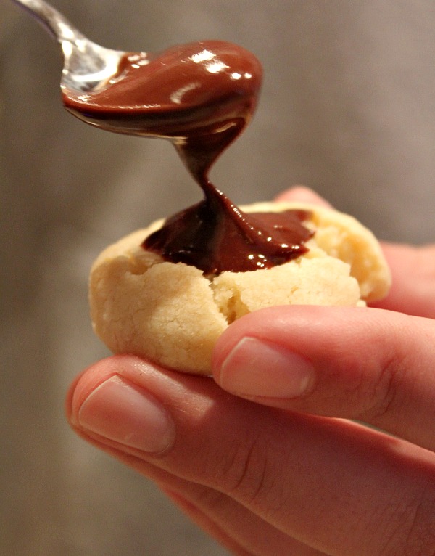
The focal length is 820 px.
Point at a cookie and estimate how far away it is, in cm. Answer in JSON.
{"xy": [213, 303], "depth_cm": 11.0}
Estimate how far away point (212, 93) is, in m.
0.10
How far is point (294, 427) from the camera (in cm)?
11.2
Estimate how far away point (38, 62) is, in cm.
16.5
